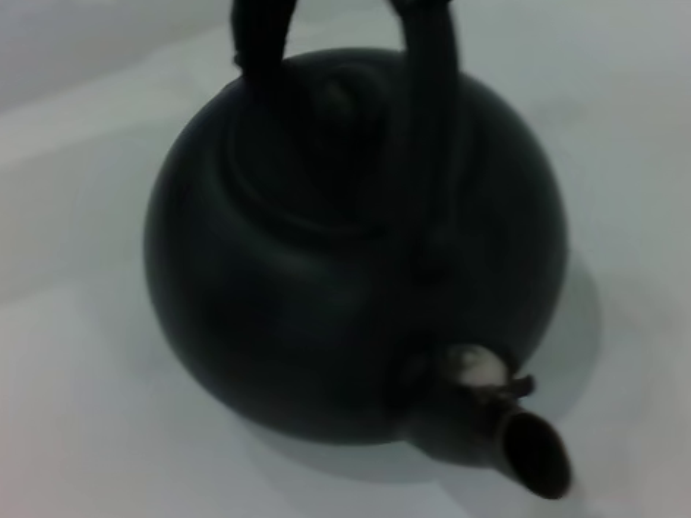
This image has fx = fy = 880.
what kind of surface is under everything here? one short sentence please it's a plain, pale whitish surface.
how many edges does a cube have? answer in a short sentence a cube has twelve edges.
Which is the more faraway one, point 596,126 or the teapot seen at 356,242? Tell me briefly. Comparing the teapot seen at 356,242 and point 596,126, the more distant object is point 596,126.
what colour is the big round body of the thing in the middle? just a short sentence it's very dark, pretty much black.
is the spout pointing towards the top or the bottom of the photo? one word bottom
